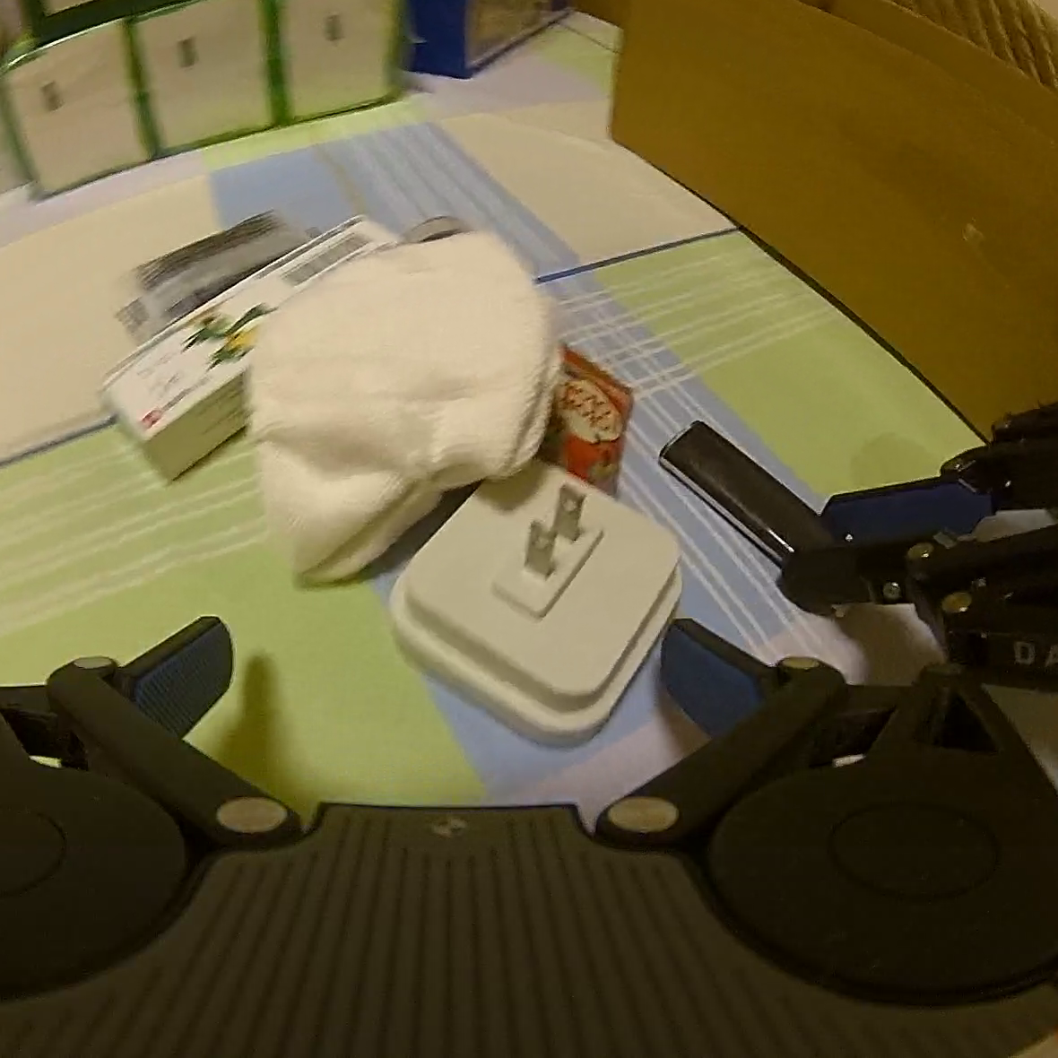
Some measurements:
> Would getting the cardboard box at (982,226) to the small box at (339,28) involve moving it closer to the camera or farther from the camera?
Farther.
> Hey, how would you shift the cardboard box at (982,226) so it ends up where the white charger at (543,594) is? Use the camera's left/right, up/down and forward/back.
0.189 m to the left, then 0.125 m down, then 0.037 m back.
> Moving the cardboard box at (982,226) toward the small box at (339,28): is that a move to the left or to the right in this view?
Left.
